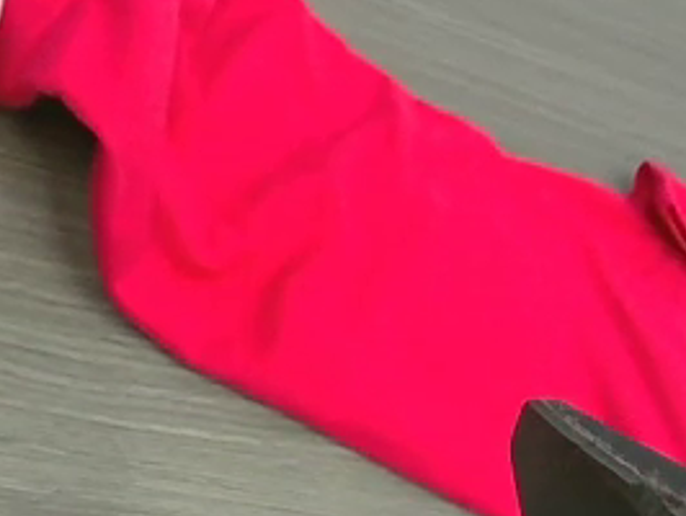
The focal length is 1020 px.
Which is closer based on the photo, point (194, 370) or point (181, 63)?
point (194, 370)

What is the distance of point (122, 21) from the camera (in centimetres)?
31.9

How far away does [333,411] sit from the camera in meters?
0.342

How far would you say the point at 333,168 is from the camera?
1.289 feet

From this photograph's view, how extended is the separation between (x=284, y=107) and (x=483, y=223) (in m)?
0.095

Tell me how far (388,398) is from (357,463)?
0.084 ft

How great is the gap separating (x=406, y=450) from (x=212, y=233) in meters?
0.100

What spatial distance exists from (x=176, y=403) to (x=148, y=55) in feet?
0.367

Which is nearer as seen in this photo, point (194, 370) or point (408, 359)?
point (194, 370)

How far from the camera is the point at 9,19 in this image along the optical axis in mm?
317

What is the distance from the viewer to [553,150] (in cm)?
47.8

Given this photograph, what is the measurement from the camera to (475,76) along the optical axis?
0.477 metres

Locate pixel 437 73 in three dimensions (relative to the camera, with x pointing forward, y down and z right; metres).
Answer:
(0.465, -0.082, 0.041)

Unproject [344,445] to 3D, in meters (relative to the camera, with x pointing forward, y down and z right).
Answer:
(0.346, 0.064, 0.000)

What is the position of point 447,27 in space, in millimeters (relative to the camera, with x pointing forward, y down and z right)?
(485, -107, 48)

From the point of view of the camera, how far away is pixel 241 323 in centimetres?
33.9

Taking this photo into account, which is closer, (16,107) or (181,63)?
(16,107)

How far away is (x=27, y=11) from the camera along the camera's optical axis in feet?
1.042

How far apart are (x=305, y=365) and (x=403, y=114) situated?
13.1cm

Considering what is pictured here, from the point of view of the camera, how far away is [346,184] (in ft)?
1.295

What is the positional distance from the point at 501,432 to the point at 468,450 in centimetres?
1.9
